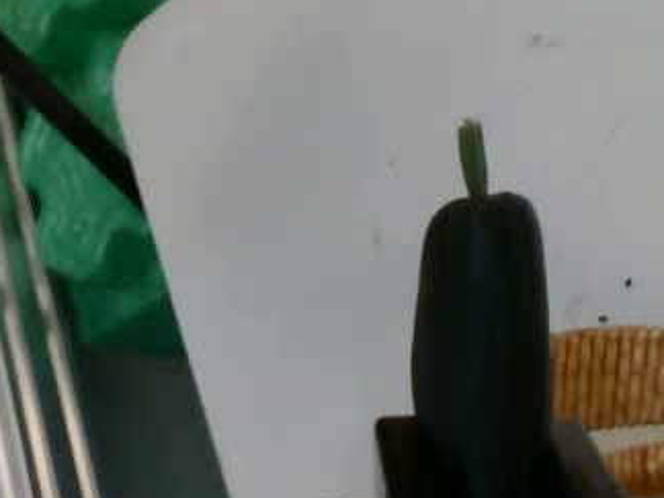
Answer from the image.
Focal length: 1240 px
[request] Judge whether the cucumber near 480,318 lies more than 75 millimetres away from the camera.
[reply] Yes.
[request] Checking: how far is the surface at 527,50 from the cucumber near 480,318, in millimeters? Roughly is fine.
[reply] Best guess: 333 millimetres.
[request] how far between the surface at 591,277 and the surface at 443,367
Report lengths in millimeters. Roughly is fine.
[reply] They're about 293 millimetres apart.
[request] I need the actual distance from the surface at 425,435 to the surface at 558,228, not the on-screen one. Report lengths in millimeters. Roughly is fine.
[reply] roughly 301 millimetres
[request] Could you estimate how far the surface at 351,462 is from the camera, in millimeters? Roughly is fine.
[reply] Its depth is about 494 millimetres.
[request] What's the front-to-back distance from the surface at 443,367 to the surface at 558,228, relative to the camera, in millimeters? Roughly is fine.
[reply] Estimated 294 millimetres.
[request] What is the distance between the camera and the surface at 591,277, in millimeters? Roughly is fine.
[reply] It's roughly 452 millimetres from the lens.
